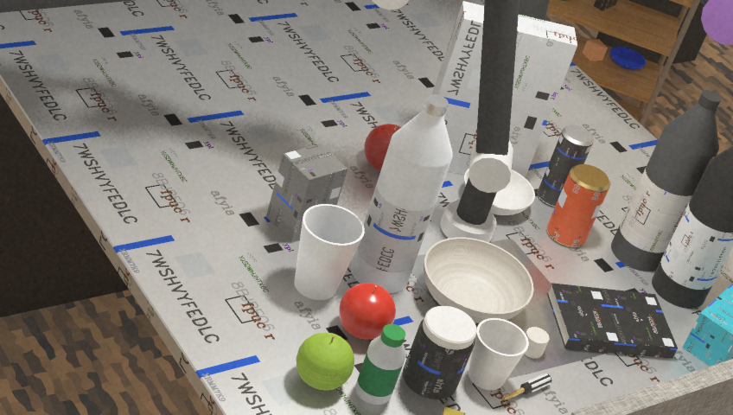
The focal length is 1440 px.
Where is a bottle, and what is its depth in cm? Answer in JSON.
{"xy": [404, 199], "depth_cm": 197.6}
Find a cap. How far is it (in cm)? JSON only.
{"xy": [536, 341], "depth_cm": 203.0}
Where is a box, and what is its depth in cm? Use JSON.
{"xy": [304, 187], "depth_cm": 205.7}
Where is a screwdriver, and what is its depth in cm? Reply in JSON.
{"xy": [531, 386], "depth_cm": 197.7}
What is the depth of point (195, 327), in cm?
192.5
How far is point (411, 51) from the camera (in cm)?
263.9
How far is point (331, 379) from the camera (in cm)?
185.3
